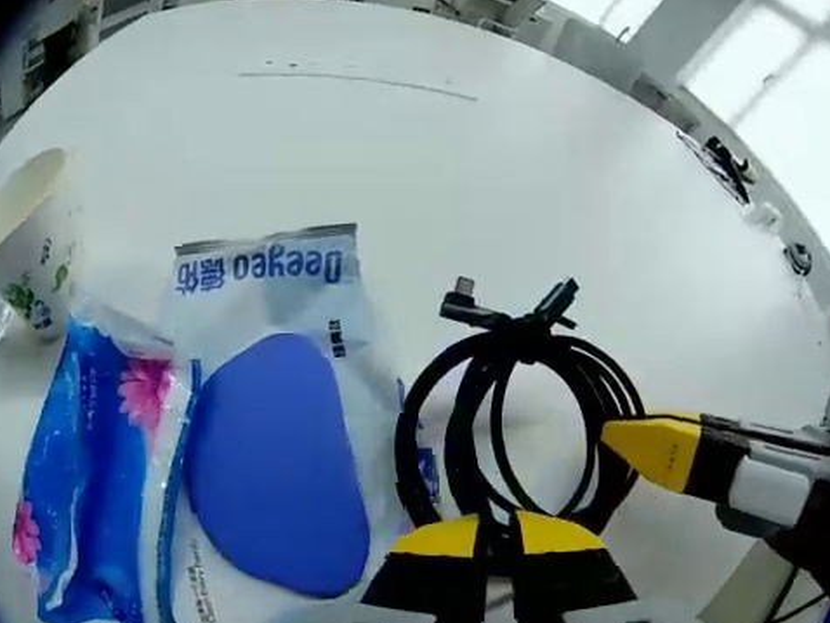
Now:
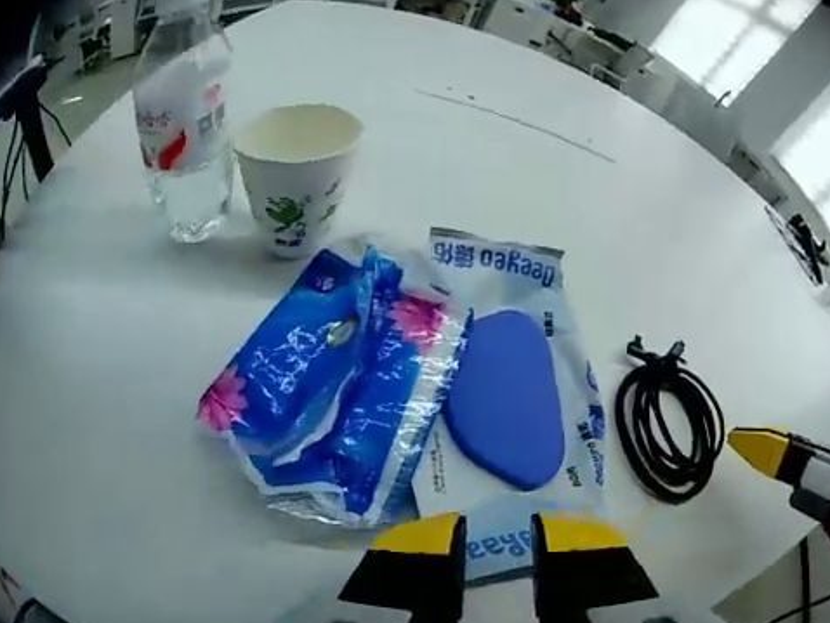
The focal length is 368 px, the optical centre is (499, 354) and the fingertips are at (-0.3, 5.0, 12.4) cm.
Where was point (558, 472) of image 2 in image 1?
[366, 564]
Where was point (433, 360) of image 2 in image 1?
[162, 443]
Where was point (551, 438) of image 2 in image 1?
[348, 515]
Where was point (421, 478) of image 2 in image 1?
[180, 606]
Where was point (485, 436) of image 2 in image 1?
[250, 535]
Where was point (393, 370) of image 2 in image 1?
[125, 467]
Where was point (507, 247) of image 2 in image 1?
[267, 242]
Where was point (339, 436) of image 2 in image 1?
[96, 564]
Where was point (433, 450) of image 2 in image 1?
[190, 567]
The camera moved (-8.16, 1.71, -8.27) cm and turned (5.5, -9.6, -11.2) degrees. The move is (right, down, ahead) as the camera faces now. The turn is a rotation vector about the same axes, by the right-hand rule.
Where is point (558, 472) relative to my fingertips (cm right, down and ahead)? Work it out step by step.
Same point in image 1: (366, 564)
Lens distortion: too large to triangulate
Depth by eye ≈ 20.5 cm
Right of the camera ≈ 3.4 cm
Down from the camera ≈ 6.9 cm
Offset = (right, down, depth) − fingertips = (3.4, 6.9, 20.5) − (-0.3, 5.0, 12.4) = (3.7, 1.9, 8.1) cm
Would closing now pinch that exact spot? no
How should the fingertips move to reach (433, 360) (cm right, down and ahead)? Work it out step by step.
Same point in image 1: (162, 443)
Lens distortion: too large to triangulate
Depth by eye ≈ 19.1 cm
Right of the camera = (x − centre x) × depth ÷ focal length = (433 − 499) × 19.1 ÷ 368 = -3.4 cm
Down from the camera = (y − centre y) × depth ÷ focal length = (360 − 354) × 19.1 ÷ 368 = 0.3 cm
Offset = (right, down, depth) − fingertips = (-3.4, 0.3, 19.1) − (-0.3, 5.0, 12.4) = (-3.1, -4.7, 6.7) cm
Would closing now pinch that exact spot? no
